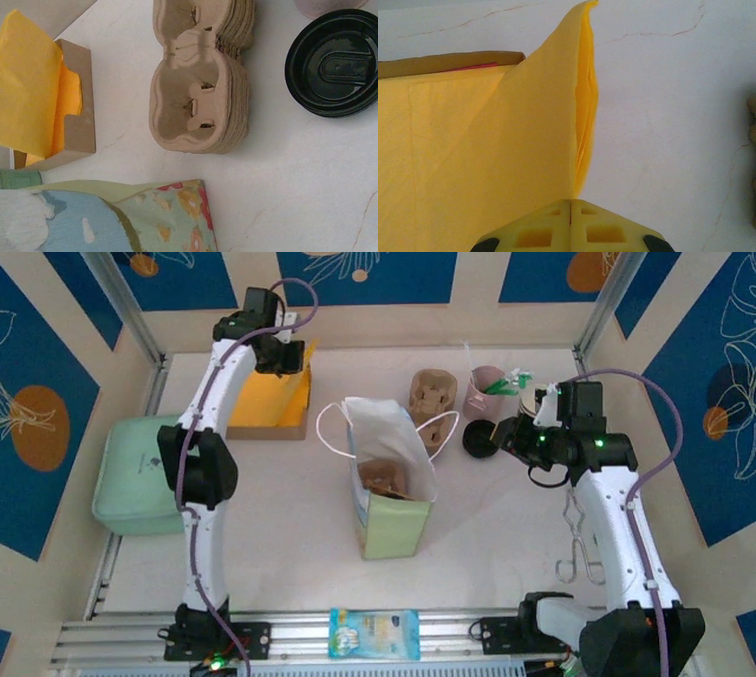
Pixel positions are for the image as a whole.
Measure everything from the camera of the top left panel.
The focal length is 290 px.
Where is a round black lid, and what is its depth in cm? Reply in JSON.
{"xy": [341, 63], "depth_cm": 26.4}
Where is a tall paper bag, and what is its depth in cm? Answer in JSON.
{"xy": [179, 223], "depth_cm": 30.0}
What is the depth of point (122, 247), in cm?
23.5
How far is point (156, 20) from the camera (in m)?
0.321
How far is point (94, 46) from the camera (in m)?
0.551
